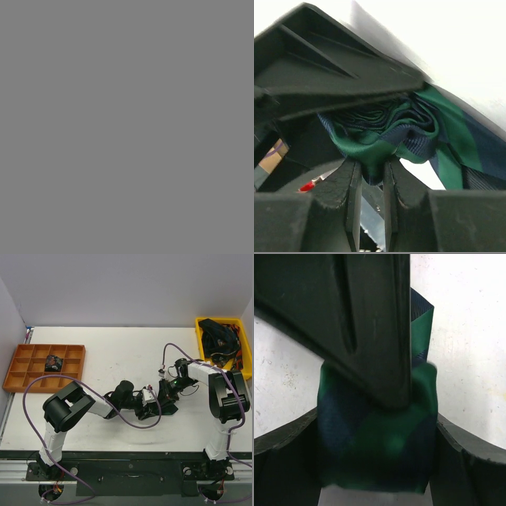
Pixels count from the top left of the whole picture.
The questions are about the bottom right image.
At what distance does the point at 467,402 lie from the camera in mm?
153

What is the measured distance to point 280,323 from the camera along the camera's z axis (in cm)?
8.3

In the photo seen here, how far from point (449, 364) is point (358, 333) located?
0.10 meters

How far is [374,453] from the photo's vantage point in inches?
3.93

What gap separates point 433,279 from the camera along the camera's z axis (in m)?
0.18

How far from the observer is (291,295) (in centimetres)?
8.0

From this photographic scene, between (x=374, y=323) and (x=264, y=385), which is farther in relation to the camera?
(x=264, y=385)

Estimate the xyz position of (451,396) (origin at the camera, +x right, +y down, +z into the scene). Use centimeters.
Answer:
(4.9, 1.1, 15.5)

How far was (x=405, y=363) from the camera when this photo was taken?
0.291ft

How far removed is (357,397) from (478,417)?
9.2 centimetres

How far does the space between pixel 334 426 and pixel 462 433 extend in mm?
54

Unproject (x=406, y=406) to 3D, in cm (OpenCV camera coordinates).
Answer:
(1.2, 1.2, 10.1)

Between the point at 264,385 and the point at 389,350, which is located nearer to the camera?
the point at 389,350

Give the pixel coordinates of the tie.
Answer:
(373, 448)

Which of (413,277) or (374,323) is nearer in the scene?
(374,323)

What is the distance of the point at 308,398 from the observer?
0.16 metres

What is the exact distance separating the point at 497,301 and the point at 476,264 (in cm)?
3.9

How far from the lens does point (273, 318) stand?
0.267 ft
